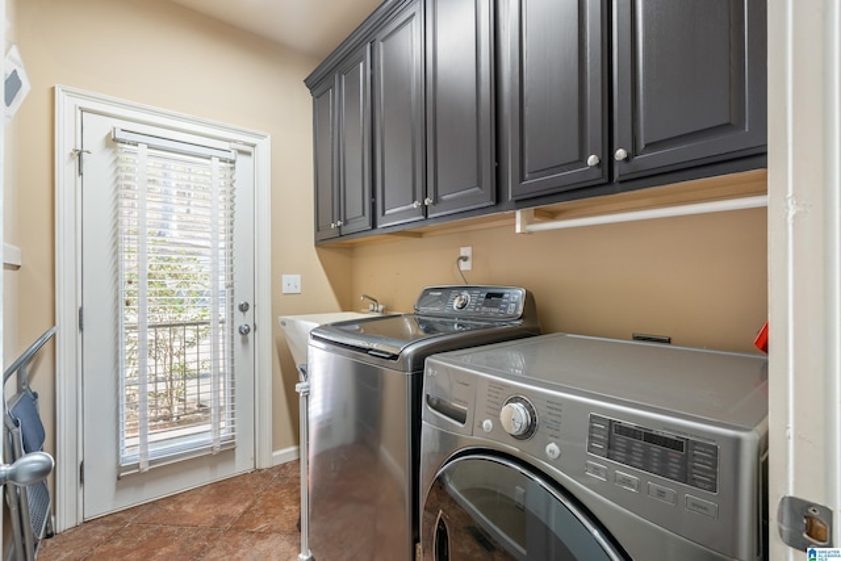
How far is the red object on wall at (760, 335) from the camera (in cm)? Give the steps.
Endpoints: (766, 320), (765, 353)
True size ≈ 7.9 cm
Size in pixels = √((766 − 765)² + (353 − 320)²) = 33 px
Focal length ≈ 370 px
Depth = focal length × true size / size in pixels = 370 × 7.9 / 33 = 88.6 cm
